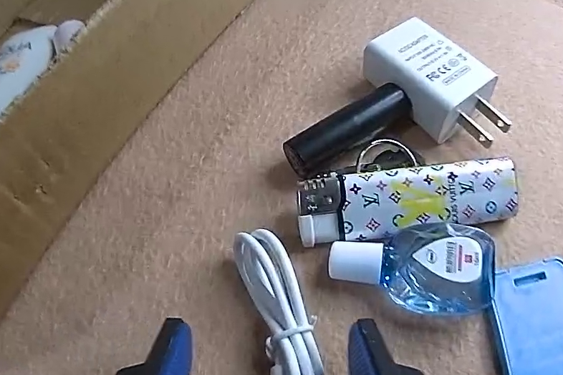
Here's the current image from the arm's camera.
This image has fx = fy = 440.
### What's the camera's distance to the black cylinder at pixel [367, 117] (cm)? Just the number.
16.0

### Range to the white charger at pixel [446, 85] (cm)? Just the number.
15.2

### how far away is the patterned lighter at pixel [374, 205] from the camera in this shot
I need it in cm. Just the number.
14.5

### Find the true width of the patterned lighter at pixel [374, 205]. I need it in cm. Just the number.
2.0

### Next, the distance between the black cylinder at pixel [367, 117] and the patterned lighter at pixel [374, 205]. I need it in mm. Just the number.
36

